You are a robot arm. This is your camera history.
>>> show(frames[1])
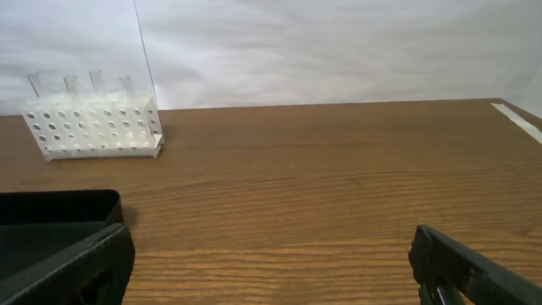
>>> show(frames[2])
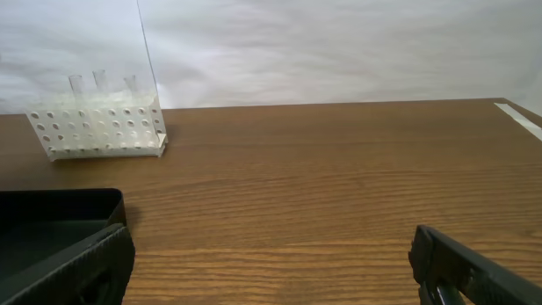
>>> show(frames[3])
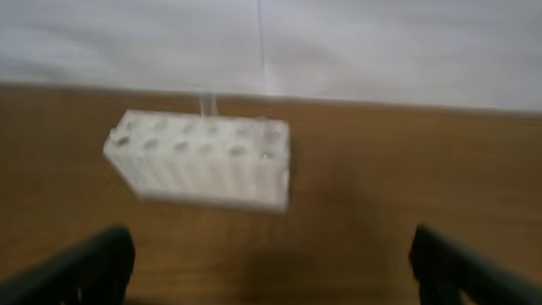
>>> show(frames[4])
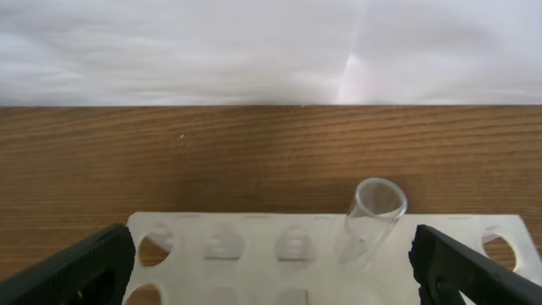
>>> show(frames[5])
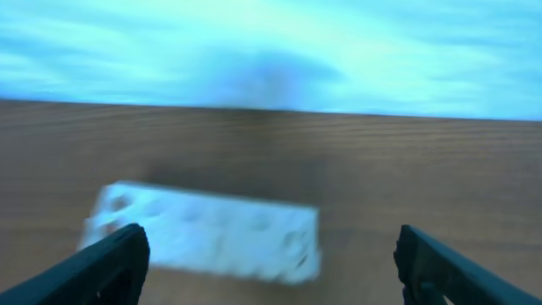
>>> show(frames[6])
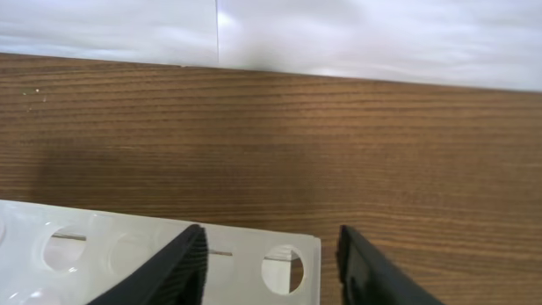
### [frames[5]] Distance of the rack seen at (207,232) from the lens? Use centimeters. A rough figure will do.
24 centimetres

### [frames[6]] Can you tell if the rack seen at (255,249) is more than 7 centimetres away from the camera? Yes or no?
yes

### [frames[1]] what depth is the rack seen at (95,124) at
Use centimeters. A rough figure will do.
43 centimetres

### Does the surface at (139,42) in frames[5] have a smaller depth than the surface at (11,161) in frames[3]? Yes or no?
yes

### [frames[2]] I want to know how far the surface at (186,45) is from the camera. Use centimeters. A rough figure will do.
56 centimetres

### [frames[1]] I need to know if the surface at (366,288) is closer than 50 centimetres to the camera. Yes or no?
yes

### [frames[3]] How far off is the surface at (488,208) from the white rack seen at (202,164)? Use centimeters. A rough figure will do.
32 centimetres

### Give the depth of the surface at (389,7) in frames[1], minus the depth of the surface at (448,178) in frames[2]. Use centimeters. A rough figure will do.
14 centimetres

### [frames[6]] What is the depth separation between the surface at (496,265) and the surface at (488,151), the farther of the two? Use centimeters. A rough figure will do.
5 centimetres

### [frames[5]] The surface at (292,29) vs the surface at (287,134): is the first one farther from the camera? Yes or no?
no

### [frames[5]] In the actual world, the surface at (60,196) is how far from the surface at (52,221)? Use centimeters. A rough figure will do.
3 centimetres

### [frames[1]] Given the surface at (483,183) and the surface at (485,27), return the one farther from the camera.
the surface at (485,27)

